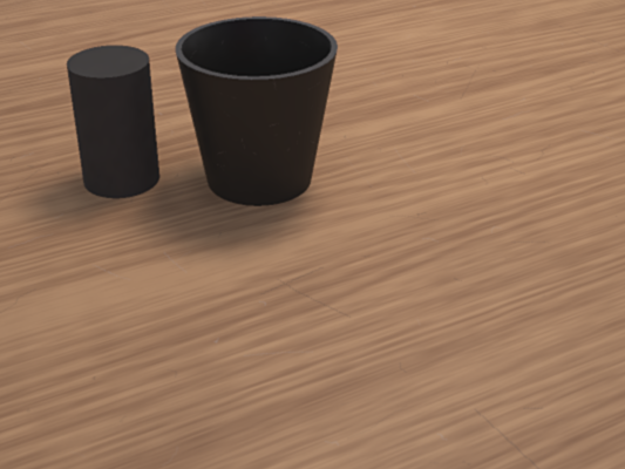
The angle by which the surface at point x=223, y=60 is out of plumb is 10 degrees.
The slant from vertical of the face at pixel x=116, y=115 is 0 degrees.
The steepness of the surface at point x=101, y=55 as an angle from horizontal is 0 degrees.
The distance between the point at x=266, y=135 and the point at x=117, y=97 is 0.07 m.
